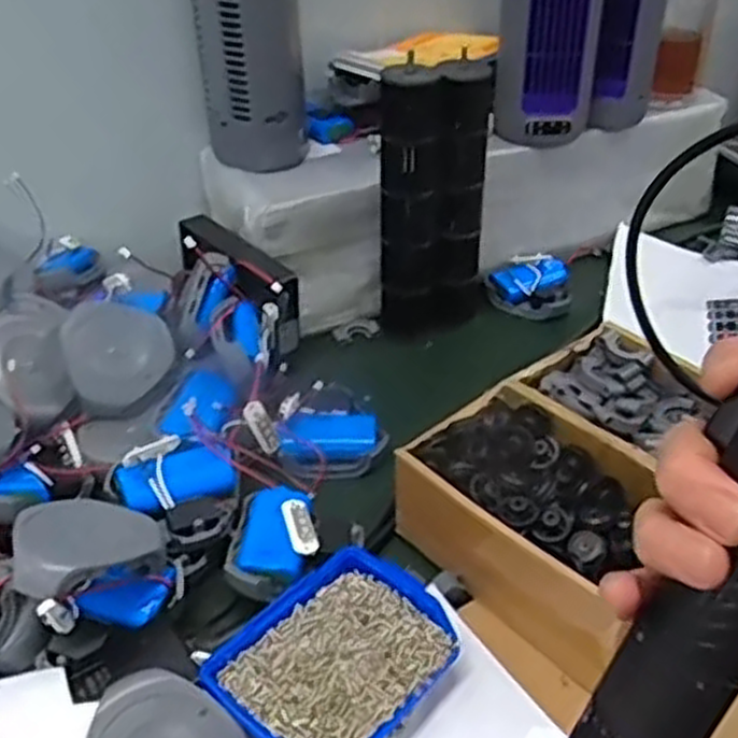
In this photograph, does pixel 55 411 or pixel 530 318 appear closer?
pixel 55 411

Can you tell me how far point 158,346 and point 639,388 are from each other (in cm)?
33.3

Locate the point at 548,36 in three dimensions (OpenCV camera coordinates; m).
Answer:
(0.148, -0.274, 0.687)

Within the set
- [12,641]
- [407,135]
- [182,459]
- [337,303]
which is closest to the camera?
[12,641]

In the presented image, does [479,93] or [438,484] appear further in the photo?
[479,93]

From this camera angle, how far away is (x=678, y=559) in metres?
0.239

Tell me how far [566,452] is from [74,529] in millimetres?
287

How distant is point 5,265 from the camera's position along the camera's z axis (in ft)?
2.132

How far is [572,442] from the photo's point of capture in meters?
0.531

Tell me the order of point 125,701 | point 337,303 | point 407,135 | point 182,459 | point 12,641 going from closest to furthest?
point 125,701
point 12,641
point 182,459
point 407,135
point 337,303

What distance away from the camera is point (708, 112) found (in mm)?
834

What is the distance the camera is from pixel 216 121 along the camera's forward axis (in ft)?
2.267

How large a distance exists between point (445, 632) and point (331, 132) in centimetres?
44.9

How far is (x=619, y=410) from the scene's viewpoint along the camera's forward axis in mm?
546

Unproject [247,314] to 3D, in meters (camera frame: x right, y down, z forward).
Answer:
(-0.088, -0.041, 0.636)

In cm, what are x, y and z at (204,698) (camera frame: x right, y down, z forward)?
(-7.5, 15.2, 41.3)

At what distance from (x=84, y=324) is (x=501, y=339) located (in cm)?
33.9

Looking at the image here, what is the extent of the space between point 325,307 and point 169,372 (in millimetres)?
145

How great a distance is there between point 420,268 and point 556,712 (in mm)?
348

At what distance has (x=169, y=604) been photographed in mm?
479

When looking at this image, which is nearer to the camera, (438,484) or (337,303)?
(438,484)

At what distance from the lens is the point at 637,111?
769mm

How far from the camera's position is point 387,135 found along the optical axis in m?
0.615
